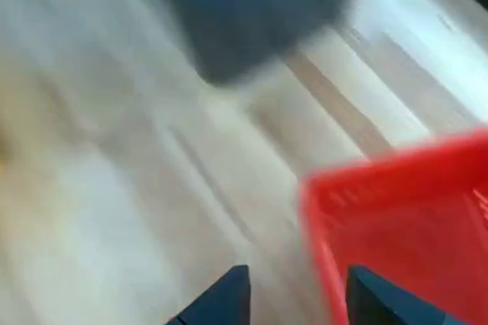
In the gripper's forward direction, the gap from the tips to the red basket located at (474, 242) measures 11.5 cm.
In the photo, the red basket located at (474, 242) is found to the right of the gripper.
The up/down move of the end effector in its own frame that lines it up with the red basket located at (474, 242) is 4.1 cm down.
